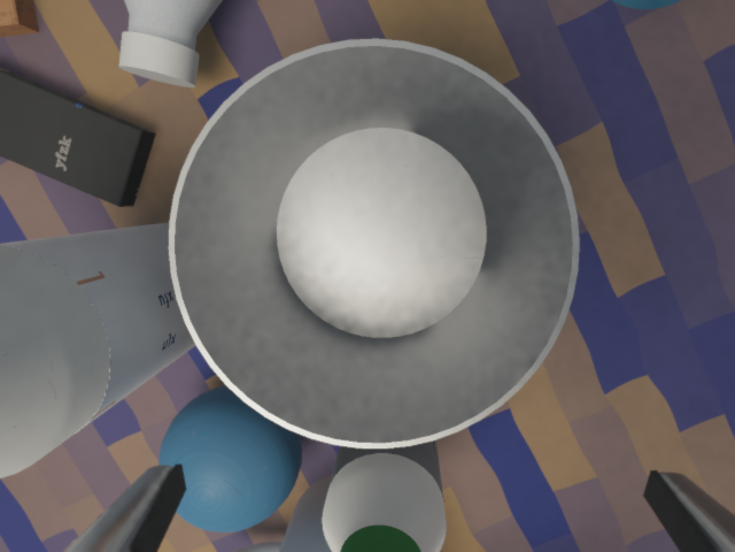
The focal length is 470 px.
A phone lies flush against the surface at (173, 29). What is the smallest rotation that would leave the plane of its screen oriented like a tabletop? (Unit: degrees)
46

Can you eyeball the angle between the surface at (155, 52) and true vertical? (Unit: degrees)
69

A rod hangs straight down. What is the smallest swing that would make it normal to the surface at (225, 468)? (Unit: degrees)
24

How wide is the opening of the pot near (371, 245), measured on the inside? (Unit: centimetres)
13.3

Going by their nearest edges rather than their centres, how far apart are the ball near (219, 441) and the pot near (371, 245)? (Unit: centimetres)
2.7

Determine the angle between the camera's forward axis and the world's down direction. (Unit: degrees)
11

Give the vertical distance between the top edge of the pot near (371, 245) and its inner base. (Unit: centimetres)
8.0

